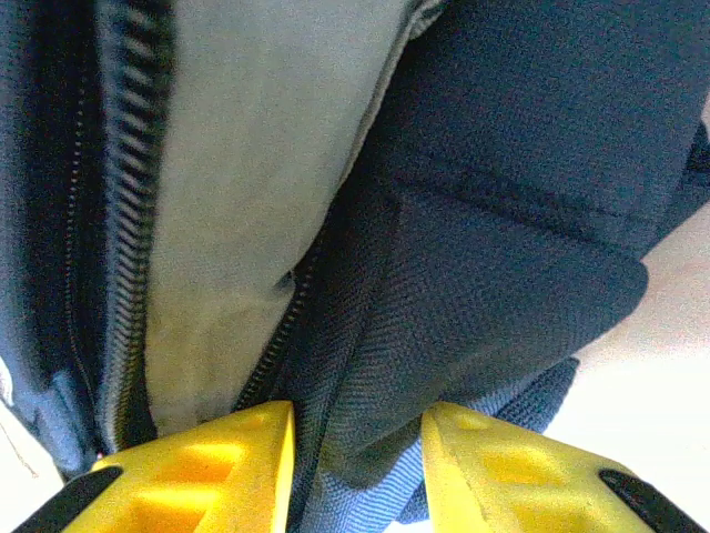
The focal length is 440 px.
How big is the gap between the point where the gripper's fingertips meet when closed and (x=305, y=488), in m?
0.019

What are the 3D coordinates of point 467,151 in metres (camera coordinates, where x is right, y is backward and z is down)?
(0.018, -0.068, -0.018)

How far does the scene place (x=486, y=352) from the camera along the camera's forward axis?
76 millimetres

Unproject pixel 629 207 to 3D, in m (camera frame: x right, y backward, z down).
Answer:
(0.046, -0.072, -0.010)

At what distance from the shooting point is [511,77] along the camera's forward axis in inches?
2.55

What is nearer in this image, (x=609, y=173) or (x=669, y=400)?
(x=609, y=173)

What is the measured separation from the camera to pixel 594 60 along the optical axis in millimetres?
65

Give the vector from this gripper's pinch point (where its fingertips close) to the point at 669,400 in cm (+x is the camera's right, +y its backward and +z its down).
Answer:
(7.2, -0.6, -0.3)

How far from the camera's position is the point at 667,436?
0.102 m

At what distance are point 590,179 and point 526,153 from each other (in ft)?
0.039

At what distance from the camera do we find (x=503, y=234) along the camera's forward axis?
69 millimetres

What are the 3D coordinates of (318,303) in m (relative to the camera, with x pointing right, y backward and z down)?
(-0.007, -0.085, 0.007)

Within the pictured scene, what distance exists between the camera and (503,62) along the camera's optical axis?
0.213 feet

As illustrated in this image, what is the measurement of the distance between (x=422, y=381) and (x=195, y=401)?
0.047 meters

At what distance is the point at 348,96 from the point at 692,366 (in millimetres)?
94

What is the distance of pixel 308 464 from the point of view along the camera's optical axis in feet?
0.303

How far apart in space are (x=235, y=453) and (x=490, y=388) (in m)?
0.050

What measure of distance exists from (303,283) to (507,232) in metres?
0.038

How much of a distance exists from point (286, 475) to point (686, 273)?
92mm

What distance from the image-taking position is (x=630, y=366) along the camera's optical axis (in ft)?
0.336

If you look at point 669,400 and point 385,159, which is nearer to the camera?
point 385,159

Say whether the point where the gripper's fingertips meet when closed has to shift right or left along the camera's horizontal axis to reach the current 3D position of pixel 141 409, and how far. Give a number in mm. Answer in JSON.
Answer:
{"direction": "left", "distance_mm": 42}

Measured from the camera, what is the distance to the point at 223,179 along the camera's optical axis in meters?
0.064

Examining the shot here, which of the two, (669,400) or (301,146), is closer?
(301,146)
